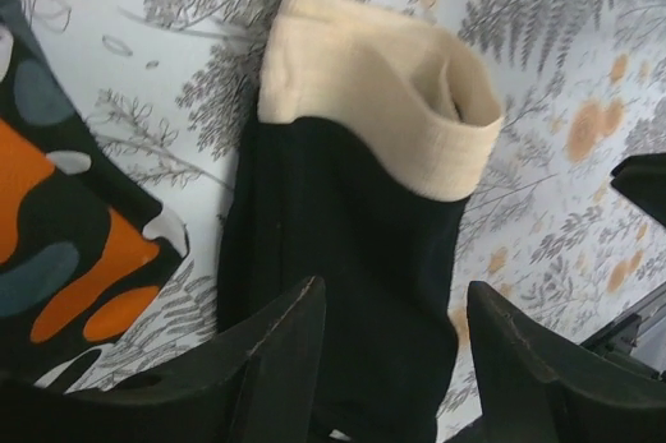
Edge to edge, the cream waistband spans 0.08 m.
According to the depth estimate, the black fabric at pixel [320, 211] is 0.21 m from the camera.
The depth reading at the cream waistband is 0.19 m.
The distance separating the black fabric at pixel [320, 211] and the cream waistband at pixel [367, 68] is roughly 0.06 m.
